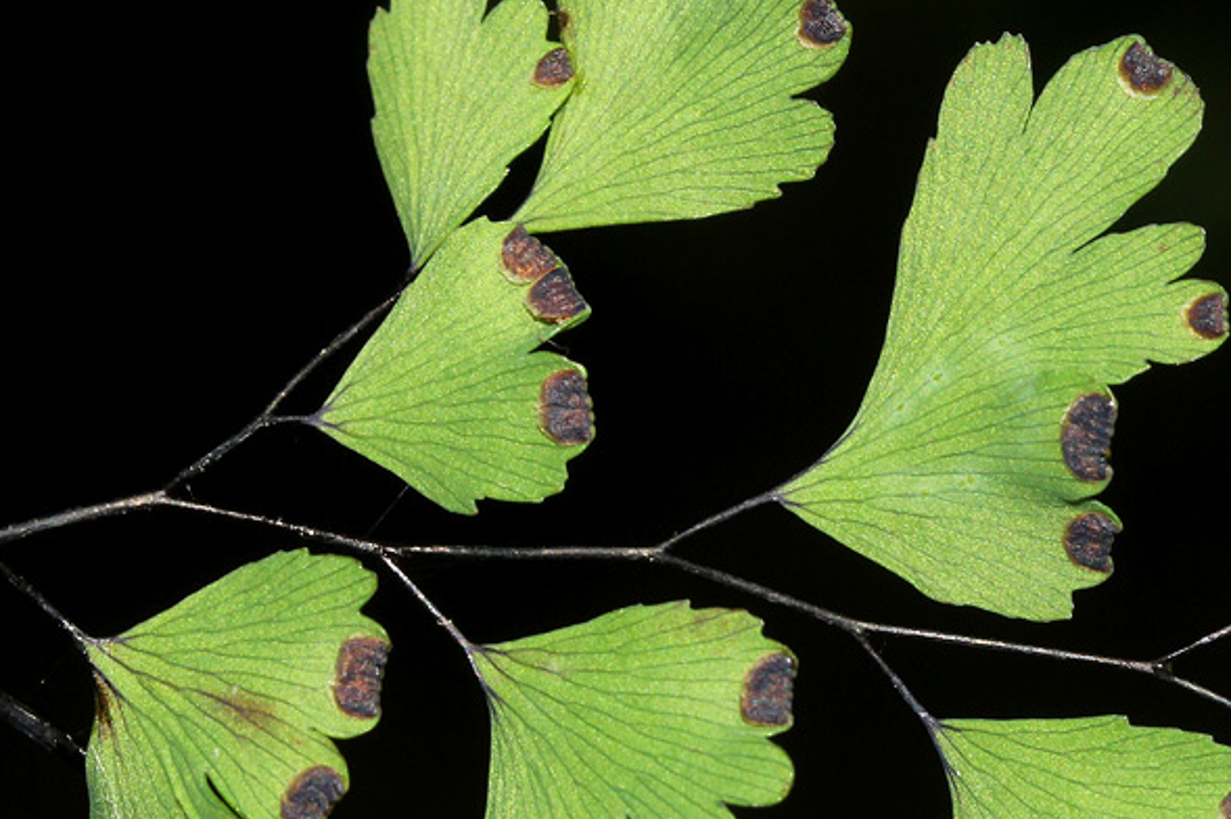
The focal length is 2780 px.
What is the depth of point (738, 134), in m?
0.100
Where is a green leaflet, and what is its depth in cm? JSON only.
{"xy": [1018, 331], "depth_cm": 10.0}
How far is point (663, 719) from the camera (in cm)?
9.5
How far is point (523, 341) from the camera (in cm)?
9.6
